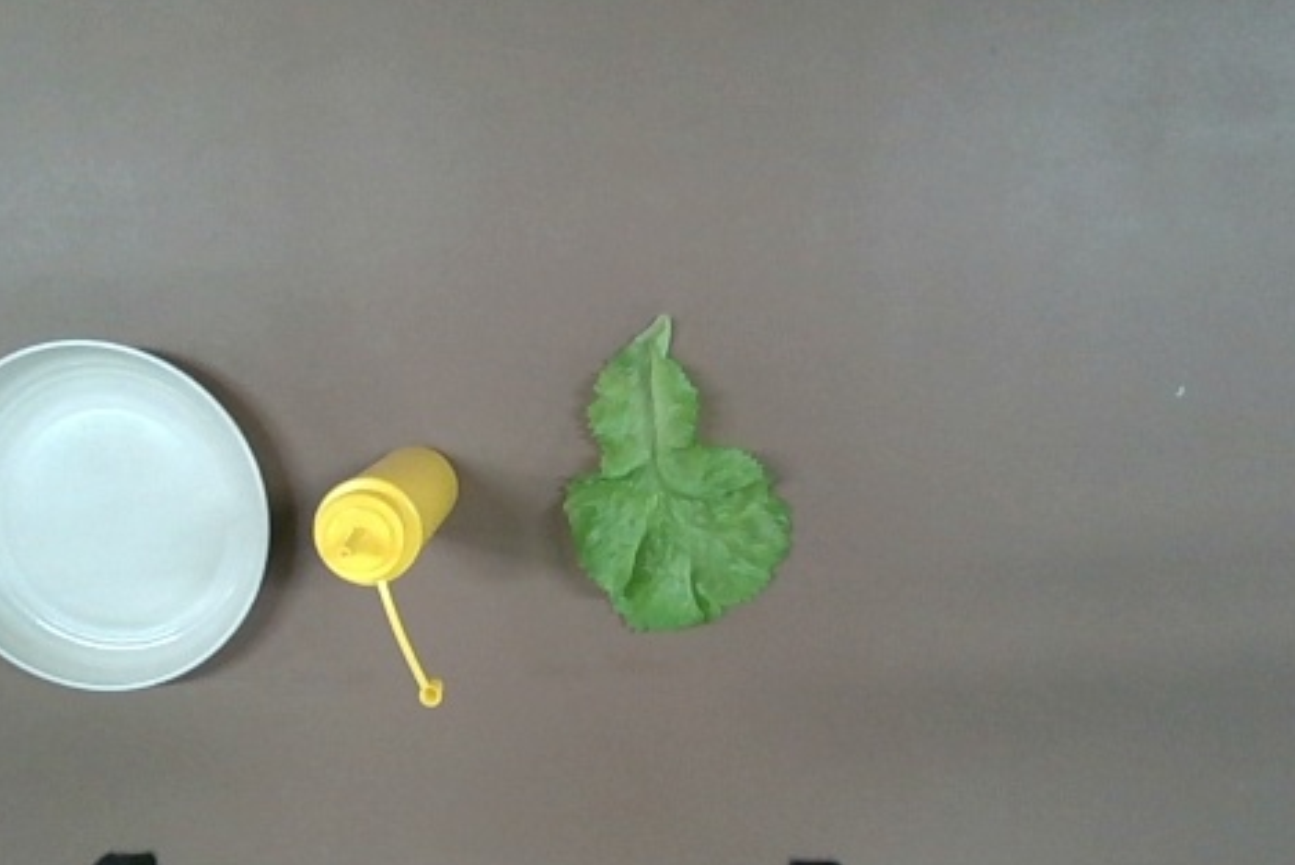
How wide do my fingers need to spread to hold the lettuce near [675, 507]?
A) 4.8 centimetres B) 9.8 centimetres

B)

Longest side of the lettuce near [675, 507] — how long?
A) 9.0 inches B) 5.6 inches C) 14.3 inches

B)

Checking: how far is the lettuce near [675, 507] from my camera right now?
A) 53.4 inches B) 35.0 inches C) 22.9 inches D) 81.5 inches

C)

